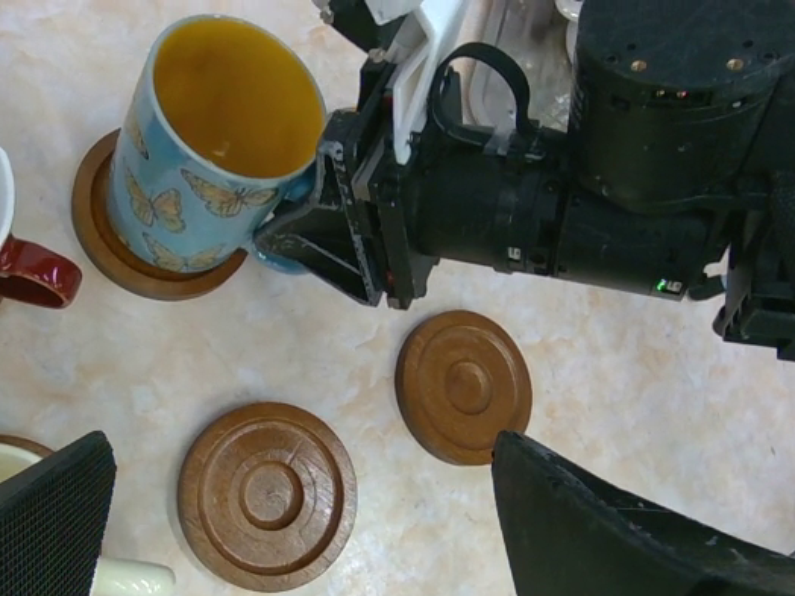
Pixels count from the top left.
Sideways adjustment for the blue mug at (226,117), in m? Left 0.041 m.
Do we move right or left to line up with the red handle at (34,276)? Left.
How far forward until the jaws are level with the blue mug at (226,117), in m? Approximately 0.246 m.
